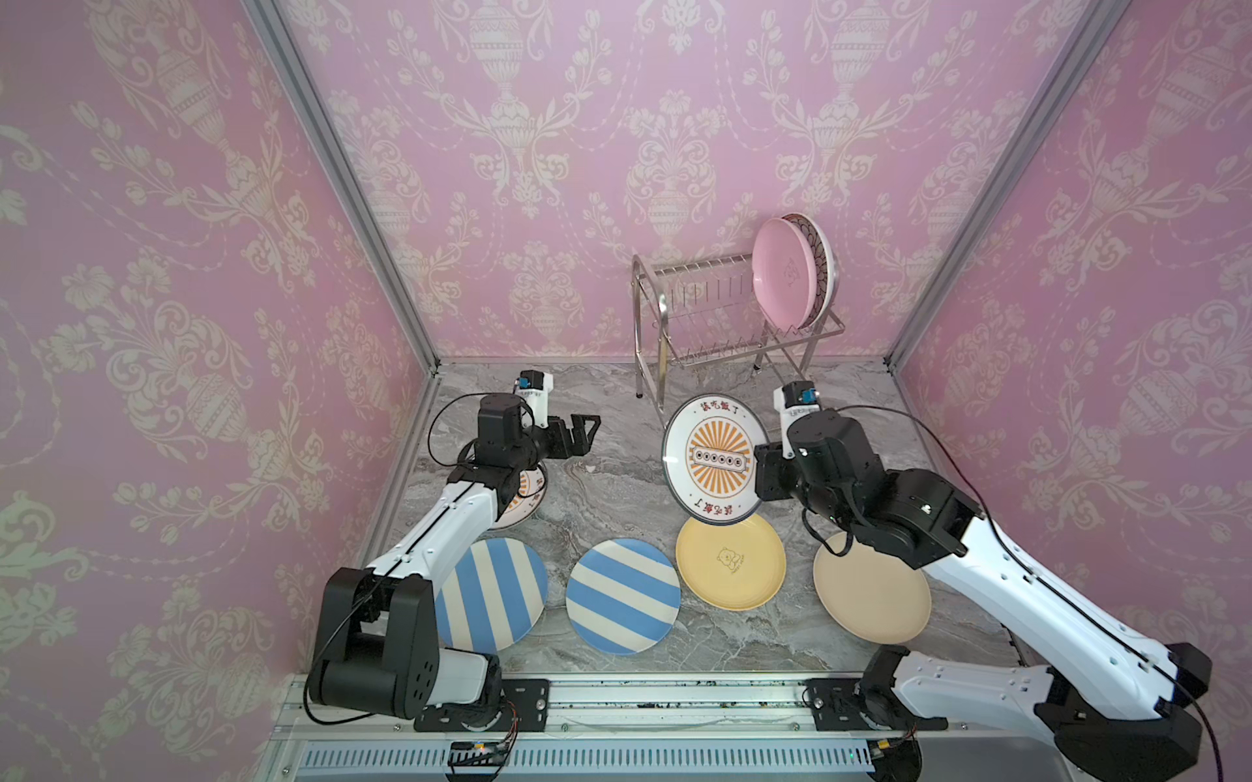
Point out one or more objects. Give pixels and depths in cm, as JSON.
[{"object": "pink plate with bear", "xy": [775, 258], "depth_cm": 90.5}, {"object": "white floral plate, orange rim", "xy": [825, 257], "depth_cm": 76.8}]
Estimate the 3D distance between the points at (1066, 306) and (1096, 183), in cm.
18.3
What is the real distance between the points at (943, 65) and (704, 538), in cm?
88.0
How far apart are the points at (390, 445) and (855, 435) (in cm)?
99.9
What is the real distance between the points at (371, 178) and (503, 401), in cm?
57.4
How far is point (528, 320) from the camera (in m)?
1.18
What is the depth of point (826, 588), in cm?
85.6
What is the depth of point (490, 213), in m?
0.97
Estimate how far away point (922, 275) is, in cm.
107.6
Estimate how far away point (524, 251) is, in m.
1.04
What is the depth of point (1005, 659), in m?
0.80
